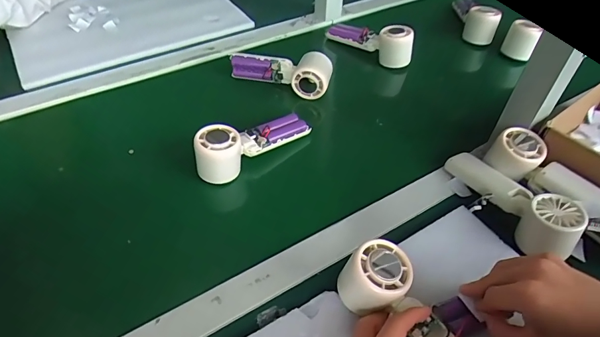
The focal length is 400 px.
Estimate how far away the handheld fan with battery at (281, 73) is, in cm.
64.8
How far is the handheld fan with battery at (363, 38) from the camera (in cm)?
73.5
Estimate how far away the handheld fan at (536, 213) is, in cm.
46.4
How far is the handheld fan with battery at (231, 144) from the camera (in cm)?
53.0
